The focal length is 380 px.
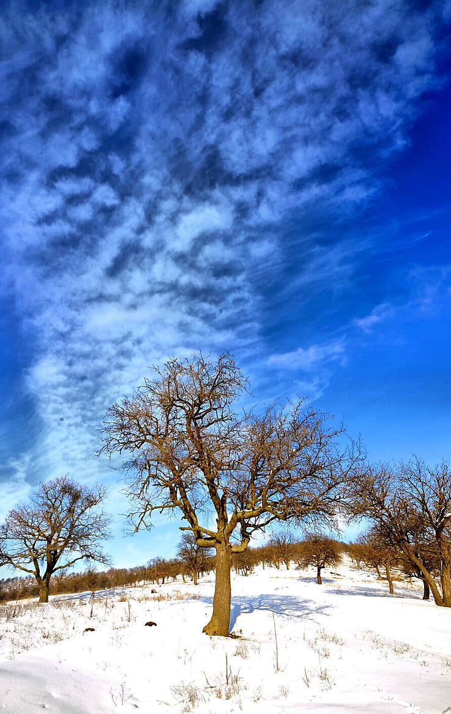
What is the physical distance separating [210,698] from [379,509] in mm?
22506

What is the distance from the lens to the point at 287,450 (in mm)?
13252

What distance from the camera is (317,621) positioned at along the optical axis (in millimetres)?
17369

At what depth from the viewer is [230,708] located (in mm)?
5574

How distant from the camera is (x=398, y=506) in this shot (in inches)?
1004

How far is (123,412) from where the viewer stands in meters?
14.0

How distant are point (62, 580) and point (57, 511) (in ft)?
102

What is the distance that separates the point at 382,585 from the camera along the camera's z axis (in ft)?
162

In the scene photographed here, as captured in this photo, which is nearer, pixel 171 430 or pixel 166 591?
pixel 171 430

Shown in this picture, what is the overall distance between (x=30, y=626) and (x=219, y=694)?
12739 mm

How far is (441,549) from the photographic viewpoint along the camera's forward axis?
23.9 metres

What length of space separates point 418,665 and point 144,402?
37.0 ft

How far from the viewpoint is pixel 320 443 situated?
13524mm

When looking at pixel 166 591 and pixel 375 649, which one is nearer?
pixel 375 649

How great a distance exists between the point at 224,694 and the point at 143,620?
32.8ft

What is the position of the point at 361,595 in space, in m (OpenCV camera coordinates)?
(11.53, 20.70, 31.49)

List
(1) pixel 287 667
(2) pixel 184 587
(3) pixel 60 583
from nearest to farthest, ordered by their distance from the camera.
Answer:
(1) pixel 287 667
(2) pixel 184 587
(3) pixel 60 583

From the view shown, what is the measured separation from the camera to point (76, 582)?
55178 millimetres

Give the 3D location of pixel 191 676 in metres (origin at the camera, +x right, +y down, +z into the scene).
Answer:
(-0.68, 6.60, 7.43)

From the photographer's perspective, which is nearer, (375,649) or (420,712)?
(420,712)

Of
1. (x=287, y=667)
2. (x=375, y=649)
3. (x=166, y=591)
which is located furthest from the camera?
(x=166, y=591)

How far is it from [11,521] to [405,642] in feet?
92.8

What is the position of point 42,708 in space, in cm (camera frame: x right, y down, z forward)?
(-242, 472, 481)
